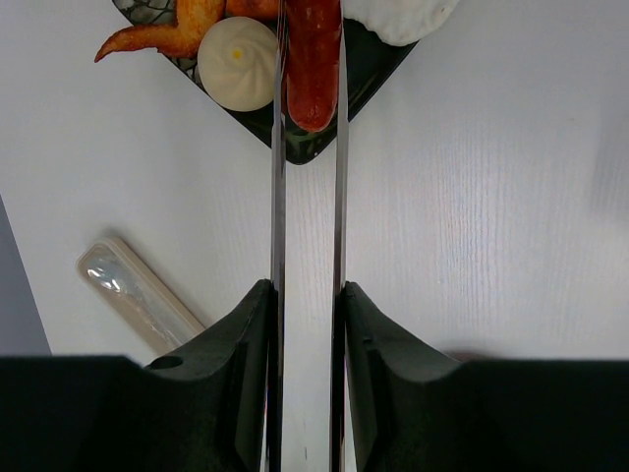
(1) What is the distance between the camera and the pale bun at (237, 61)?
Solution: about 24.1 cm
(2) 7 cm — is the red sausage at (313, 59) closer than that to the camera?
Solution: no
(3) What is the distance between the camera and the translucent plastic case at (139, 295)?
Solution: about 35.1 cm
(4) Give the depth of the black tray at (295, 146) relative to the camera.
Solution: about 27.8 cm
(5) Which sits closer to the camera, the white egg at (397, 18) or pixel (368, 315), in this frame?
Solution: pixel (368, 315)
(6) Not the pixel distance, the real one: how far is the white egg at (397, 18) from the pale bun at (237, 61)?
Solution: about 10.4 cm
